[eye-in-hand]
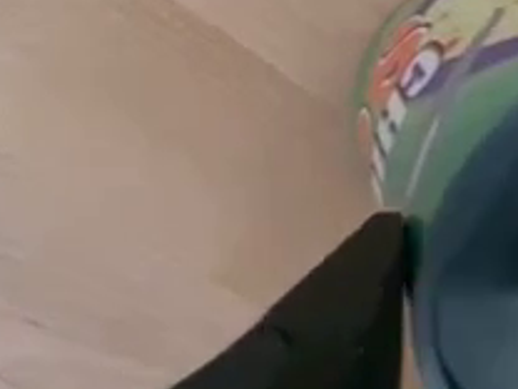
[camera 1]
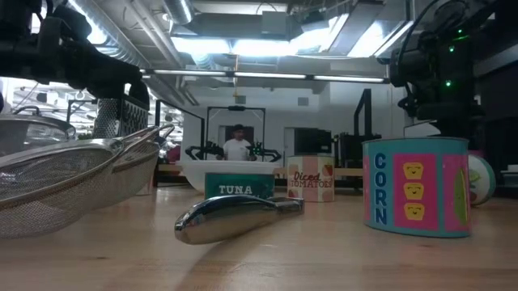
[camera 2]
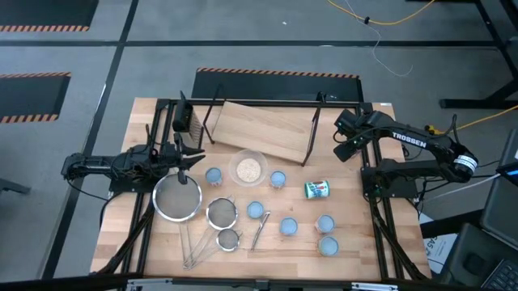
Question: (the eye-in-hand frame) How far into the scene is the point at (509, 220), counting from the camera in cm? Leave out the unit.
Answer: 9.7

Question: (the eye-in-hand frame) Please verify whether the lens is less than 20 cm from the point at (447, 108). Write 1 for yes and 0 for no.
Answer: 1

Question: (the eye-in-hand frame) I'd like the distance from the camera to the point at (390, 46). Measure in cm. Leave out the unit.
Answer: 15.1

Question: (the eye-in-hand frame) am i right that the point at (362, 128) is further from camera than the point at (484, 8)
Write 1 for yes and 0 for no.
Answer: 1

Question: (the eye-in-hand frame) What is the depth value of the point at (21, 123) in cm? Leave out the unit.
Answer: 17.4

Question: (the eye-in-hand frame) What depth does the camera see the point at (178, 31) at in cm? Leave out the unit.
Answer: 16.6

